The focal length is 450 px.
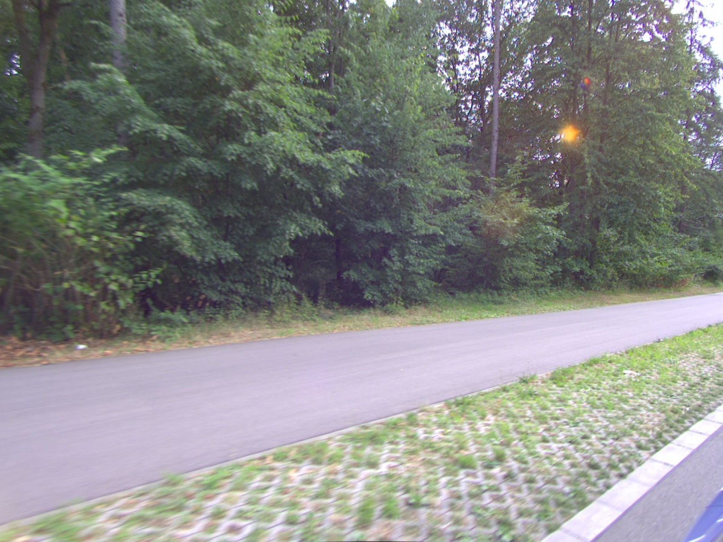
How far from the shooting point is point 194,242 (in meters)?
7.67

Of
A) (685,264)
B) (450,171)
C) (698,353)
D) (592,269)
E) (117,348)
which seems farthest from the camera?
(685,264)

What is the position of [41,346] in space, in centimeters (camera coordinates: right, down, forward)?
(-438, 100, 631)

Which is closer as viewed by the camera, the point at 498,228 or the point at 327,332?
the point at 327,332

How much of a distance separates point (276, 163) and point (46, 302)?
4.38 metres

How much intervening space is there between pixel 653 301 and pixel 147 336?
17.9 meters

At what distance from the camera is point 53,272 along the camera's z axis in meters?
6.43

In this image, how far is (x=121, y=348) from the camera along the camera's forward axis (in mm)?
6524

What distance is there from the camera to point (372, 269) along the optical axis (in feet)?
39.3

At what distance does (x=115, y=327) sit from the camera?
282 inches

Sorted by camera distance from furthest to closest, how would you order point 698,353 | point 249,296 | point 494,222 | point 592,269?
point 592,269
point 494,222
point 249,296
point 698,353

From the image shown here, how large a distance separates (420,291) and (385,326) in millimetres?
4003

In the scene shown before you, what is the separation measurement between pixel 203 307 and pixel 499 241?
32.3 feet

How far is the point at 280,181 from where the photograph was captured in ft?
30.6

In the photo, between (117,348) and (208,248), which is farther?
(208,248)

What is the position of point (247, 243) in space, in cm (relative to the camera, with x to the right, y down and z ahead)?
(-229, -53, 912)

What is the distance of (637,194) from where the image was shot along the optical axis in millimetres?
19154

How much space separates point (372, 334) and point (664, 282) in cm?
2264

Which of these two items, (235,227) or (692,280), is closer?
(235,227)

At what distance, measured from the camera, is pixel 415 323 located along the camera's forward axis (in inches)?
394

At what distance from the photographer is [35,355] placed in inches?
234

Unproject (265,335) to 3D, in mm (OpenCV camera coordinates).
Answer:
(-1652, 1081, 7828)

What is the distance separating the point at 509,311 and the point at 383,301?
11.8ft
